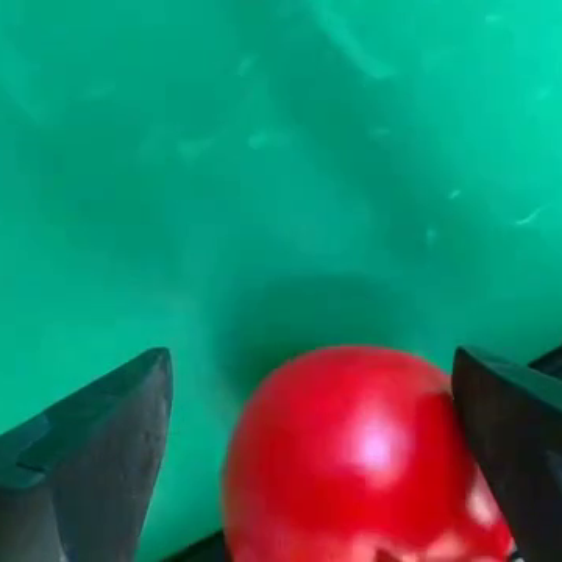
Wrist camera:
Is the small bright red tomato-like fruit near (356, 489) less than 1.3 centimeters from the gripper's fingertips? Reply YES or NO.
NO.

